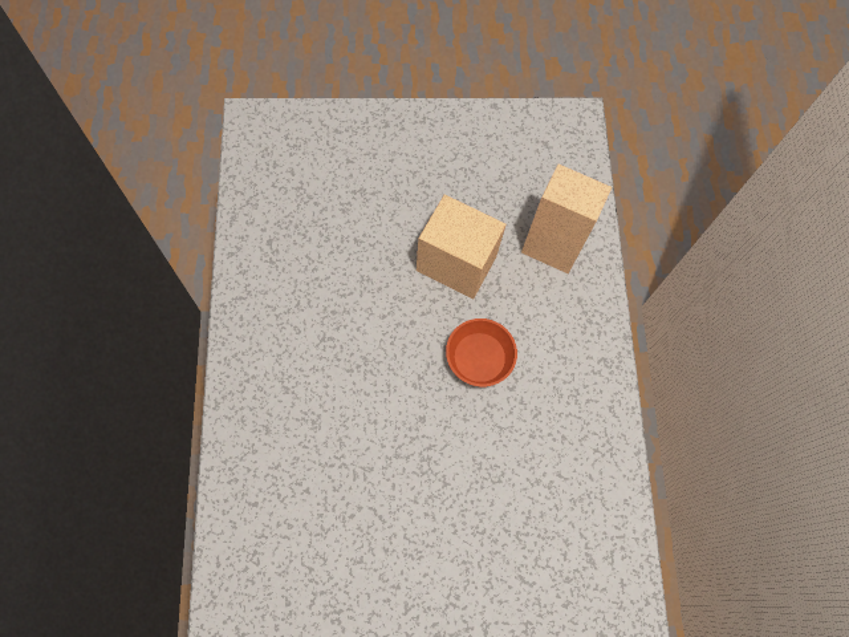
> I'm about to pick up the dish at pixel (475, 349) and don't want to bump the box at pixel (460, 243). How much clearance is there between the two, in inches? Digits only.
1.3
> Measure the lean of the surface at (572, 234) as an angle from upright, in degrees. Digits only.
0
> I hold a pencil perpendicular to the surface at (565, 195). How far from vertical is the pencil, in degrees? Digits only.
0
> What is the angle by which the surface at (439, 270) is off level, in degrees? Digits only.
90
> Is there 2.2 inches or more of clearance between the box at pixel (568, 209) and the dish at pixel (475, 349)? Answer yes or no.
yes
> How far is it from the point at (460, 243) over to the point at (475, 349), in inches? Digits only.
5.1
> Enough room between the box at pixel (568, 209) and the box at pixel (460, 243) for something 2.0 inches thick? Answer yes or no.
no
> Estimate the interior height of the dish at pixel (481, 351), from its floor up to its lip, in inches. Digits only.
0.8
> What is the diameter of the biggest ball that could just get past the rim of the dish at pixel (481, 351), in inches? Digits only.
3.0
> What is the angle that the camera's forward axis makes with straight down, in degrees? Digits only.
20
